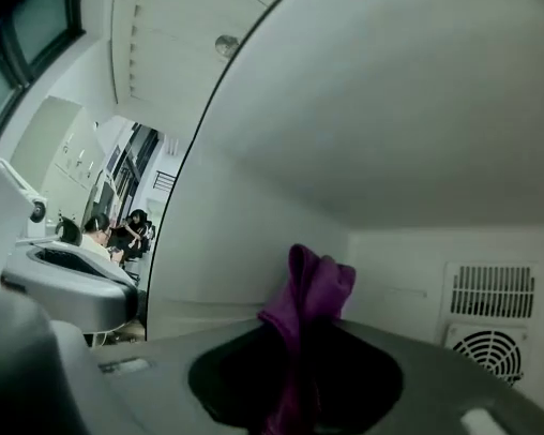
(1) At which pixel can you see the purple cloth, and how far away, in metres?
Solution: 311,281, 0.09 metres
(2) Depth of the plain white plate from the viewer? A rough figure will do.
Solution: I'd need a view that shows the plain white plate, and this one doesn't.
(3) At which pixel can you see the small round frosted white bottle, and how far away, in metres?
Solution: I don't see the small round frosted white bottle anywhere in the frame.
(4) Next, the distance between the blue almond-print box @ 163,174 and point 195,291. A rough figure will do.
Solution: I'd need a view that shows the blue almond-print box, and this one doesn't.
